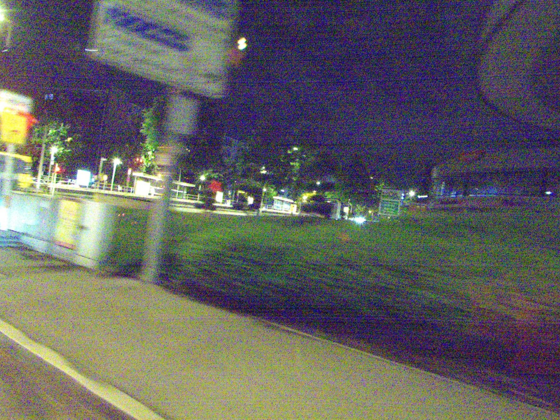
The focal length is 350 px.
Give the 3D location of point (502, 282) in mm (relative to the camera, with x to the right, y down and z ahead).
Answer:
(2521, 796, 4036)

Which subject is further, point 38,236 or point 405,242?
point 38,236

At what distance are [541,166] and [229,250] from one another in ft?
154

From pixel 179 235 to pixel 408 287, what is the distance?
6297 millimetres

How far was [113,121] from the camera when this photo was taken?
77012mm

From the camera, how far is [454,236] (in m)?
5.74

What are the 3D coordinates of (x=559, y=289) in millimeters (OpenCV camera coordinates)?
(3023, 833, 3888)

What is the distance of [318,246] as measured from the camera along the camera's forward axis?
198 inches

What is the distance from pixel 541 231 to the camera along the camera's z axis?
6312mm

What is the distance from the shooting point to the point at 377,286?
13.1 feet

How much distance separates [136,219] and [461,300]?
32.2 ft

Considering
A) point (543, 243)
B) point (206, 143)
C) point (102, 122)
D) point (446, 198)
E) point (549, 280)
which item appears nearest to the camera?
point (549, 280)

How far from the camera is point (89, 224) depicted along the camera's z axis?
6.16m

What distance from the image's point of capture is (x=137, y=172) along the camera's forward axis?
6305 cm

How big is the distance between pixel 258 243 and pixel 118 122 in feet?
278

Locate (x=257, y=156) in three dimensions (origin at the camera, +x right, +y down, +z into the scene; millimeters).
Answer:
(-2662, -5926, 39865)

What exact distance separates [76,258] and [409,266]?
5675 millimetres

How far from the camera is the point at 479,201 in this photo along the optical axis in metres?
45.6

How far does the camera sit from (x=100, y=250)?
6.05 m

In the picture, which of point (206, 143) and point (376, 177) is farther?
point (376, 177)

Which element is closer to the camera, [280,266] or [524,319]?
[524,319]

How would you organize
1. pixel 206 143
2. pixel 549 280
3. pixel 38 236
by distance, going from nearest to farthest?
1. pixel 549 280
2. pixel 38 236
3. pixel 206 143

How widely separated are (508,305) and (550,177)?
4594 centimetres
